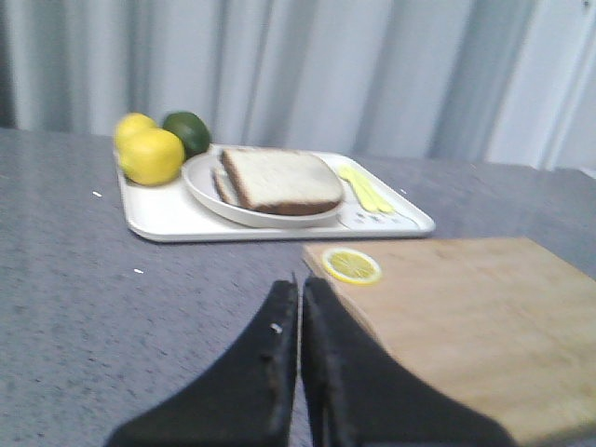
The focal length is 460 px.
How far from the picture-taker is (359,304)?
39.1 centimetres

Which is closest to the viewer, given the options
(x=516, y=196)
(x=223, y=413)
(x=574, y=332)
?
(x=223, y=413)

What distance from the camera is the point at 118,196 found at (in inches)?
20.54

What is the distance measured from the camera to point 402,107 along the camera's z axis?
0.902 metres

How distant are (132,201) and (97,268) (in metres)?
0.132

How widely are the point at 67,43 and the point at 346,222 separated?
0.473 metres

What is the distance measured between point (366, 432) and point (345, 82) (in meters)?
0.800

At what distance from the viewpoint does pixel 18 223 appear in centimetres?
43.4

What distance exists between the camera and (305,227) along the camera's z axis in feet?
1.678

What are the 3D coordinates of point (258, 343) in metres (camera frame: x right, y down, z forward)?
(-0.007, 0.026, 0.085)

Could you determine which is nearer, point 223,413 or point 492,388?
point 223,413

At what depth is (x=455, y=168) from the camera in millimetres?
916

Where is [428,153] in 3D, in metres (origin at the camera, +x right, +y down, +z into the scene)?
(0.274, -0.105, 0.964)

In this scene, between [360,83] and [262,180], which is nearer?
[262,180]

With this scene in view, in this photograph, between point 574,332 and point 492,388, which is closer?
point 492,388

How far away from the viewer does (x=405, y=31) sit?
32.74 inches

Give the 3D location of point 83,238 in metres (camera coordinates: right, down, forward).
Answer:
(-0.203, 0.034, 0.433)

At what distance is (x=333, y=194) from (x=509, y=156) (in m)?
0.654

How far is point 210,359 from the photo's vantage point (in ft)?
1.060

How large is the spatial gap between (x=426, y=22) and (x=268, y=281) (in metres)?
0.631

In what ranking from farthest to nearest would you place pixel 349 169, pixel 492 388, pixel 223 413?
pixel 349 169, pixel 492 388, pixel 223 413

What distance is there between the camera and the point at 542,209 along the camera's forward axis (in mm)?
778

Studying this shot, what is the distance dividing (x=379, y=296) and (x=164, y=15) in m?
0.520
